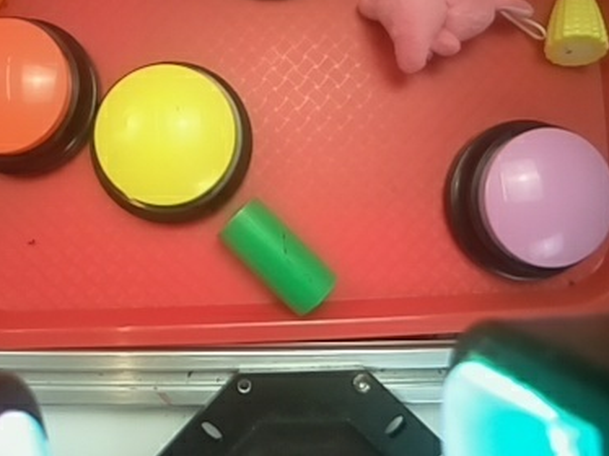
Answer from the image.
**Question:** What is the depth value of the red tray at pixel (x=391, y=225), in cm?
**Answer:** 30.0 cm.

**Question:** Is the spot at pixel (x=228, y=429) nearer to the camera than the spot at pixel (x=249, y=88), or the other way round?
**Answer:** The spot at pixel (x=228, y=429).

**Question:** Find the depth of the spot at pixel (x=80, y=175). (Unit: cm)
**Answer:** 28.3 cm.

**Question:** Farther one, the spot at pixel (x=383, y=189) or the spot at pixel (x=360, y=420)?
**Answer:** The spot at pixel (x=383, y=189).

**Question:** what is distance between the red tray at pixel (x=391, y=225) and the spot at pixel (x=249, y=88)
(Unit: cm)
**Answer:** 10.9 cm.

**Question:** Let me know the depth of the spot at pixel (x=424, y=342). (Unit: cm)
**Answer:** 29.5 cm.

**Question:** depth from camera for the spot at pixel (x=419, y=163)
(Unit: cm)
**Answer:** 30.4 cm.

